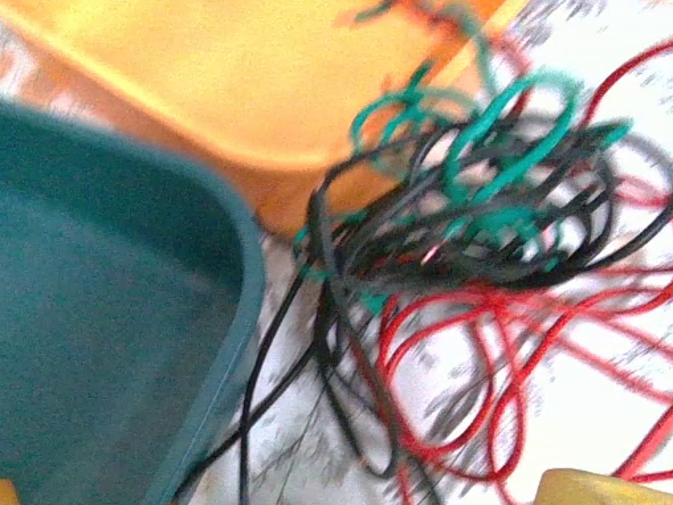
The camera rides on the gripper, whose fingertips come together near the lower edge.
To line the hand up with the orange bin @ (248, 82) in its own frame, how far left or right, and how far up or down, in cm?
Left by 1.1 centimeters / up by 6.3 centimeters

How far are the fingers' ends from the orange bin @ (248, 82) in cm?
22.8 centimeters

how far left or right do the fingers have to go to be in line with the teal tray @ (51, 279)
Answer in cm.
Left by 10.0 centimeters

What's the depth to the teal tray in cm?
23.4 centimeters

